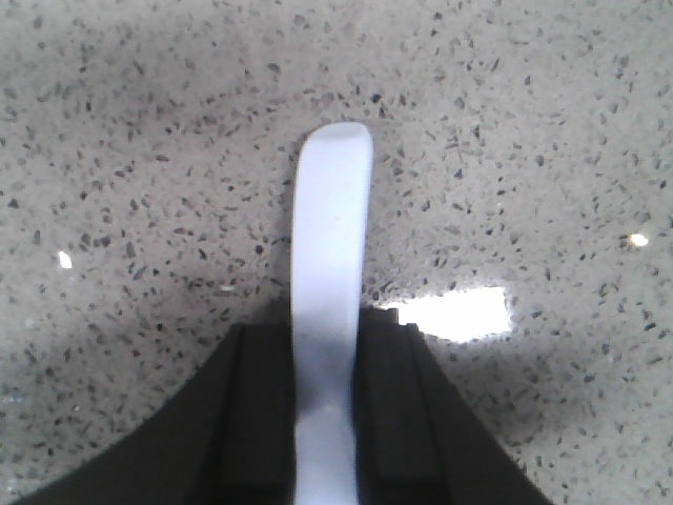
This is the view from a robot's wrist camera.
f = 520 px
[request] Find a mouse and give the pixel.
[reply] This image doesn't seem to have a mouse in it.
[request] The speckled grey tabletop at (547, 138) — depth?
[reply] From where the picture was taken, the speckled grey tabletop at (547, 138) is about 13.7 cm away.
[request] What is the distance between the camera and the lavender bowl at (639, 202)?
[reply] I can't find the lavender bowl in this picture.
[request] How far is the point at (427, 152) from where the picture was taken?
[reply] Seen from the camera, the point at (427, 152) lies at a depth of 13.5 cm.
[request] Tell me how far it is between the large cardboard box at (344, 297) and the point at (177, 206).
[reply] I can't see the large cardboard box here.
